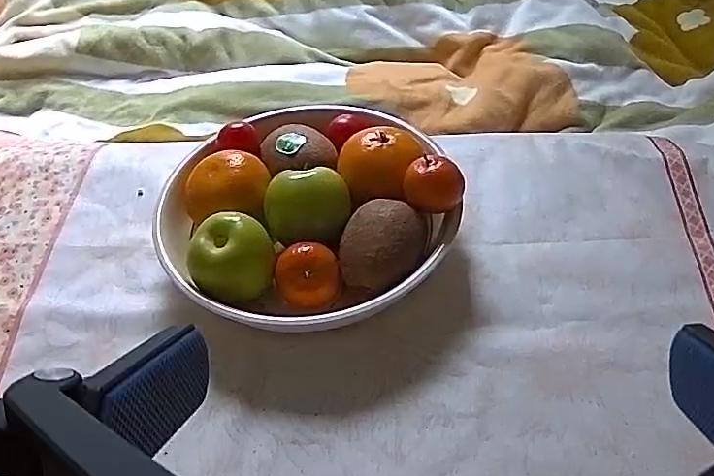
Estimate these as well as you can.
Suppose the small mandarin located at (433, 184) and the green apple swapped spots. In the image, which side of the green apple would the small mandarin located at (433, 184) then be on: left or right?
A. right
B. left
Answer:
B.
To set a block down between the green apple and the small mandarin located at (433, 184) in the image, which side of the green apple should it go on, right or left?
A. right
B. left
Answer:
A.
Suppose the large orange located at (226, 184) and a cup placed at the exact middle of the image trade positions. Which way does the large orange located at (226, 184) travel, right or left?
A. right
B. left
Answer:
A.
